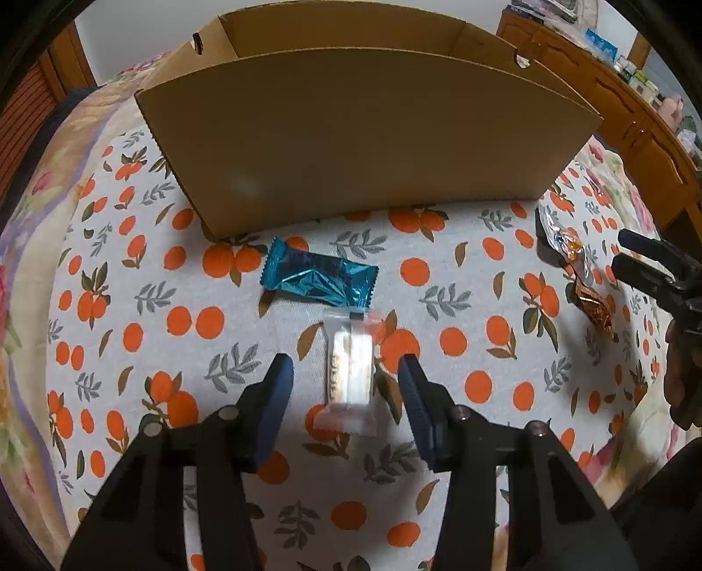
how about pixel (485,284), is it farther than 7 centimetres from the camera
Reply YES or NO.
YES
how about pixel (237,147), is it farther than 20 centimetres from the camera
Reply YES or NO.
NO
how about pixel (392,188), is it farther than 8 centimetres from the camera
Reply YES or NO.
YES
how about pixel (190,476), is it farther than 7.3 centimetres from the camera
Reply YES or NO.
YES
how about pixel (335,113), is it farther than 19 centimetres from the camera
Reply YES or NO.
NO
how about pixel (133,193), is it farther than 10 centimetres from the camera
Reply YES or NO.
YES
